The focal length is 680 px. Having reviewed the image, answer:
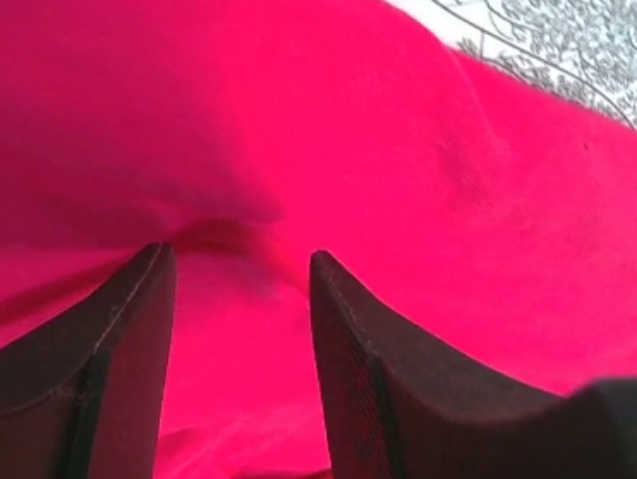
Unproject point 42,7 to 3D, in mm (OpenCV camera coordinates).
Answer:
(-48, -40, 110)

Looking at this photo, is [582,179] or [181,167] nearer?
[181,167]

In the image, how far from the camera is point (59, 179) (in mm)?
136

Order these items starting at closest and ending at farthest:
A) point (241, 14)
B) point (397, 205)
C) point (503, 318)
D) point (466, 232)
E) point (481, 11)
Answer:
point (241, 14)
point (481, 11)
point (397, 205)
point (466, 232)
point (503, 318)

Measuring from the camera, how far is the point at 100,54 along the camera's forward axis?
12.0 centimetres

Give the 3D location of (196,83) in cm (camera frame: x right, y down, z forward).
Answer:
(-2.5, -3.2, 13.3)

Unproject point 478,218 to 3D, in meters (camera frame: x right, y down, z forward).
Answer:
(0.046, -0.006, 0.200)

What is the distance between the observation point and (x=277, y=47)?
0.451 feet

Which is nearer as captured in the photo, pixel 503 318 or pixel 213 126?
pixel 213 126

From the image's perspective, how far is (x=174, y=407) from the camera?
0.189m

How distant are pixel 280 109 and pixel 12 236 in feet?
0.215

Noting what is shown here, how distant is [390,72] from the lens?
15.3cm

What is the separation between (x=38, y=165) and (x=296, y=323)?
89 millimetres

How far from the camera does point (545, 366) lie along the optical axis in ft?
0.930

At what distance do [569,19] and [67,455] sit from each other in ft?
0.535

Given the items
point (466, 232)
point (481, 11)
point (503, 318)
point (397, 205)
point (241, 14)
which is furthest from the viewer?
point (503, 318)

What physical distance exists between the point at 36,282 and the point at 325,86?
3.18 inches

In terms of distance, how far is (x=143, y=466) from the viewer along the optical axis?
0.108m

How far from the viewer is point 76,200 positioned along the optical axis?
142 mm

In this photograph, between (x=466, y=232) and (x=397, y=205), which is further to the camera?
(x=466, y=232)

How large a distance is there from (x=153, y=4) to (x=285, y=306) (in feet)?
0.313

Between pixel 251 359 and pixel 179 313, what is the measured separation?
0.032 meters

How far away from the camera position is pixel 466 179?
0.607 ft
